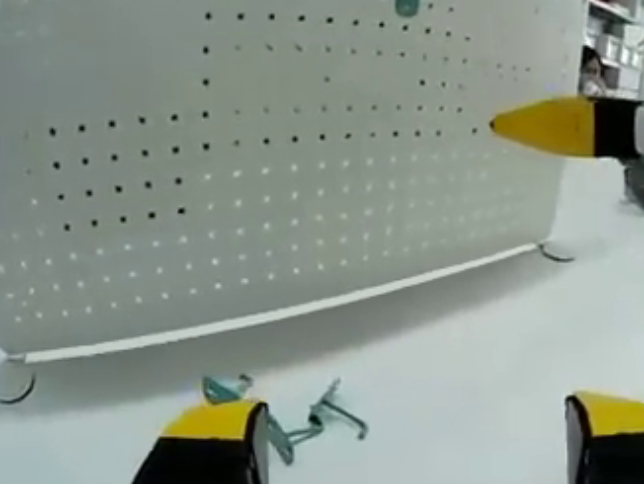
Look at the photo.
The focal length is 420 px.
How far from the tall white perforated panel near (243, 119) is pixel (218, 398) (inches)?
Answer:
8.7 in.
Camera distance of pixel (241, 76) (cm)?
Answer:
31.2 cm.
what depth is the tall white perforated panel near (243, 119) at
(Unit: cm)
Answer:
32.9 cm.
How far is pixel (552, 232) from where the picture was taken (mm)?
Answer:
567 mm.
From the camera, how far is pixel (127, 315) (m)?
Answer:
0.355 m.
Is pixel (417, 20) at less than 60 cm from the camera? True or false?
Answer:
True.
